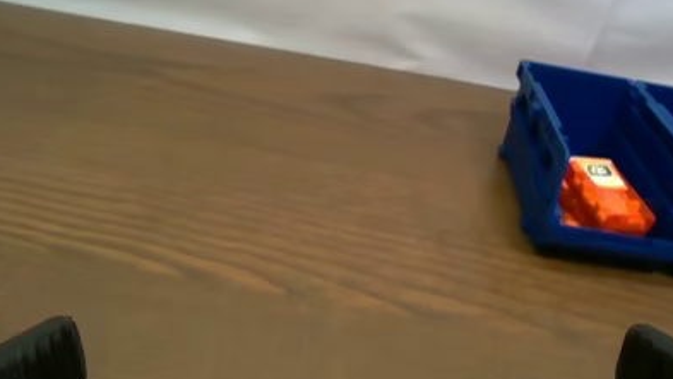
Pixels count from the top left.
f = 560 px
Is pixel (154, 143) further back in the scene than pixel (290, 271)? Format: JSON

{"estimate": true}

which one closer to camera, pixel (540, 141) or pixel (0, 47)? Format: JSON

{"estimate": "pixel (540, 141)"}

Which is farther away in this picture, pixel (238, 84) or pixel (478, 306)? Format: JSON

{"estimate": "pixel (238, 84)"}

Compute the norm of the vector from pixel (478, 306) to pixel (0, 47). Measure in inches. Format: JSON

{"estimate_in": 19.6}

